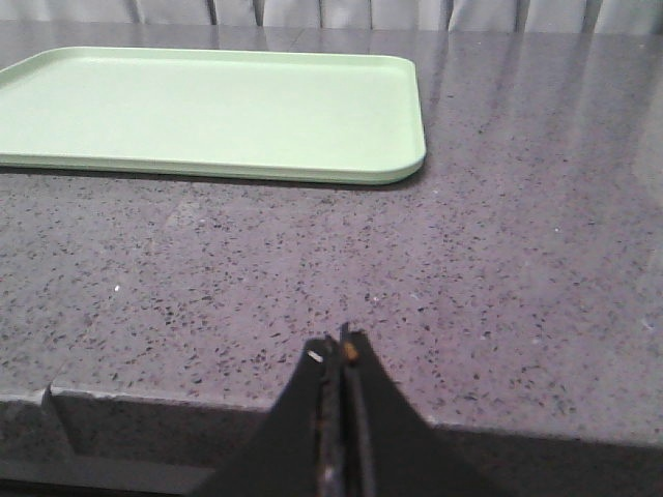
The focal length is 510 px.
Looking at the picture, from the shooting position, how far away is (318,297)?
22.3cm

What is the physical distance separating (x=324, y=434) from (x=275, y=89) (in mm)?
416

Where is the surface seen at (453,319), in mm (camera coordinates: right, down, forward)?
(52, 34, 212)

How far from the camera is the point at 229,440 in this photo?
0.596 feet

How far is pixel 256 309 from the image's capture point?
0.216m

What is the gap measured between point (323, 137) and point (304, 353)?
282 mm

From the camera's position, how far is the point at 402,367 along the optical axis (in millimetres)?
190

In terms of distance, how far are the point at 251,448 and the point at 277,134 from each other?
31.9 cm

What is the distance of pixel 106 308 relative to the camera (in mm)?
217

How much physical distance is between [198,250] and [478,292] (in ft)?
0.441

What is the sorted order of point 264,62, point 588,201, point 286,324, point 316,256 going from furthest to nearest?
point 264,62, point 588,201, point 316,256, point 286,324

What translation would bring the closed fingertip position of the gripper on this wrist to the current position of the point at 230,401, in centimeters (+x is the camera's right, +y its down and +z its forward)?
(-3.7, 2.5, 6.0)

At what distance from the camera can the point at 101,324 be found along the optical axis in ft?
0.685

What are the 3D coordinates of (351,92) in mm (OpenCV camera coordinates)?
(21, -128, 454)

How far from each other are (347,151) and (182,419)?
217mm

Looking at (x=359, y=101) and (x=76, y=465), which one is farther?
(x=359, y=101)

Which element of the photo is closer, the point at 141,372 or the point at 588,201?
the point at 141,372

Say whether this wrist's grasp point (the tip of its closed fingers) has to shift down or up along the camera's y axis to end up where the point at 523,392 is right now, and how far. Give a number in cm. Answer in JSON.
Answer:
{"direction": "down", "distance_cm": 2.3}

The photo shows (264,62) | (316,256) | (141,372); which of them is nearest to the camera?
(141,372)

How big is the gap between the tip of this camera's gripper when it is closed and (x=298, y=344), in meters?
0.085

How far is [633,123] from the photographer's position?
39.7 centimetres

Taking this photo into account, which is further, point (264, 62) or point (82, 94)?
point (264, 62)

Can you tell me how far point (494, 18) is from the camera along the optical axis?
67.4 centimetres

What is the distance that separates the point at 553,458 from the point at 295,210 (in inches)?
6.77

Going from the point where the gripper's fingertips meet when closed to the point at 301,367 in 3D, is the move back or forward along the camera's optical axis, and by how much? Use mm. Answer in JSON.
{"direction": "back", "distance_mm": 19}

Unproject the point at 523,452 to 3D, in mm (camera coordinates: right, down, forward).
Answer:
(65, 72, 170)

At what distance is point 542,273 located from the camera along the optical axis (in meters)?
0.237
